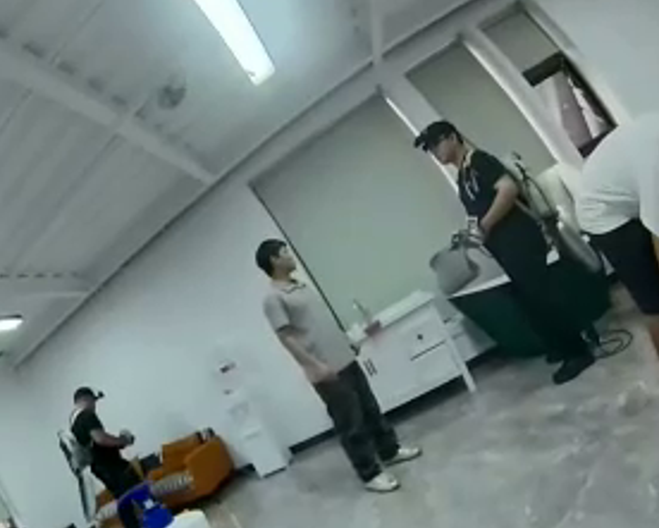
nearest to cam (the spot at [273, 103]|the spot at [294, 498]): The spot at [294, 498].
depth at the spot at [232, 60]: 8 ft.
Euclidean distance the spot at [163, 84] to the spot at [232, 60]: 2 ft.
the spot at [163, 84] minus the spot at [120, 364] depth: -4 ft.
